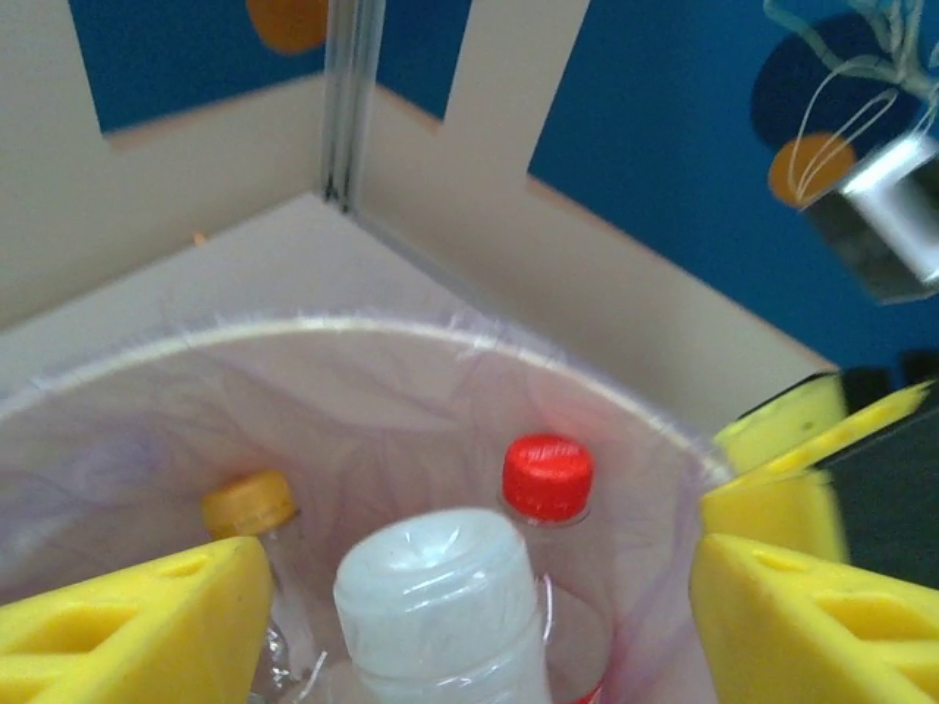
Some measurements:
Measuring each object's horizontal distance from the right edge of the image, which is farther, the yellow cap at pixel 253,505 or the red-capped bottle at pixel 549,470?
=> The yellow cap.
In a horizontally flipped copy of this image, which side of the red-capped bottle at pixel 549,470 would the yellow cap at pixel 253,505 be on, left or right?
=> Right.
